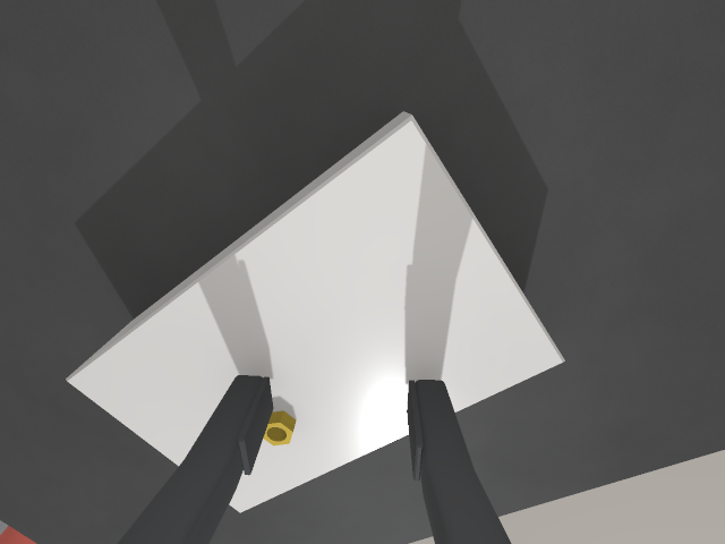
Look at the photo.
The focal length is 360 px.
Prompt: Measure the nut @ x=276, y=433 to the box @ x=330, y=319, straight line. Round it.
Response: 5 cm

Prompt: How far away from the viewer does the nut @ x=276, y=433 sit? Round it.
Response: 12 cm

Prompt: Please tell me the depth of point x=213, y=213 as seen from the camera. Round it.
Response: 13 cm

